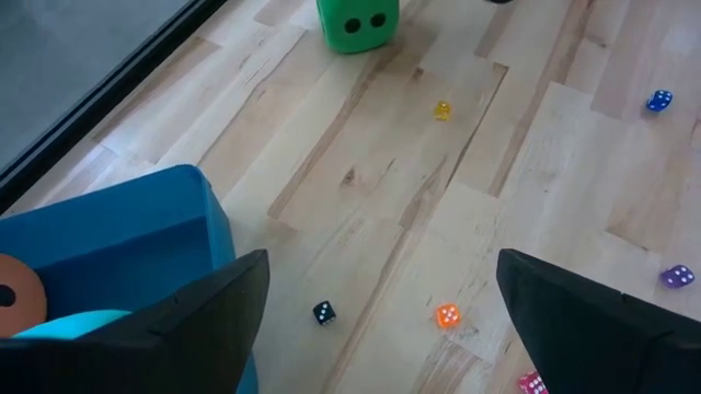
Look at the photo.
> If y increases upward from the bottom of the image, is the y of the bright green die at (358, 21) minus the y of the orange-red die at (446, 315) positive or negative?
positive
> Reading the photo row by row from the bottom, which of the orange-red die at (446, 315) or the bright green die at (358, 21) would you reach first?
the orange-red die
